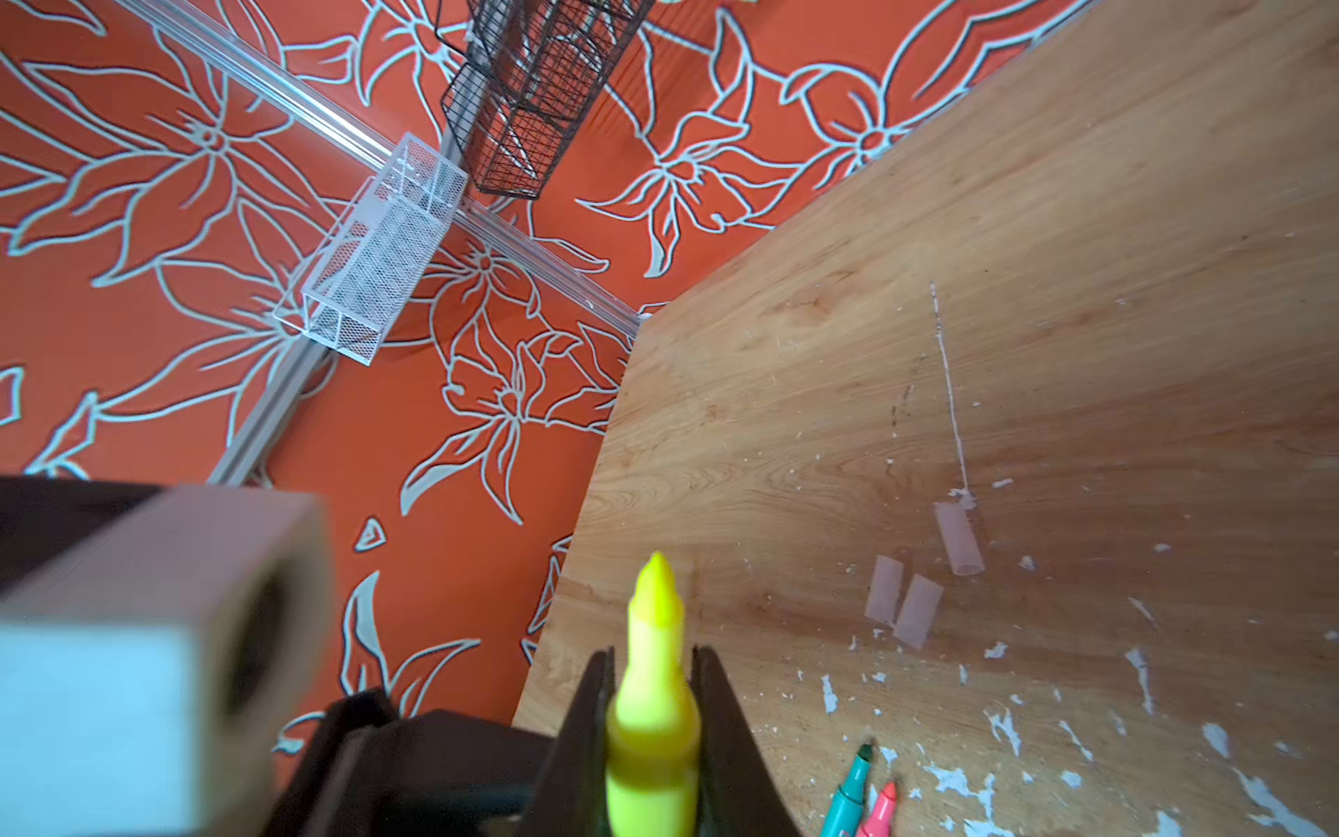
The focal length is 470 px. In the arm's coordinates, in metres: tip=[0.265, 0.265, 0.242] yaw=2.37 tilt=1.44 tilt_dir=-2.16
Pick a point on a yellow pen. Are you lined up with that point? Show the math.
Yellow pen: pixel (652, 725)
Spot straight below the gripper: (648, 672)
Offset right in the image: about 0.016 m
Offset up in the image: about -0.015 m
Image right, in the arm's axes = (cos(yaw), sin(yaw)) = (cos(2.37), sin(2.37)) = (-0.717, 0.697)
Image up, in the arm's axes = (-sin(yaw), cos(yaw)) = (-0.697, -0.717)
Move = offset right * image right + offset up * image up = 0.016 * (-0.717, 0.697) + (-0.015) * (-0.697, -0.717) = (-0.001, 0.022) m
Target = tip + move = (0.265, 0.265) + (-0.001, 0.022) = (0.264, 0.287) m
Distance to move = sqrt((-0.001)^2 + 0.022^2) = 0.022 m
Lined up (within 0.02 m)? 0.022 >= 0.02, so no
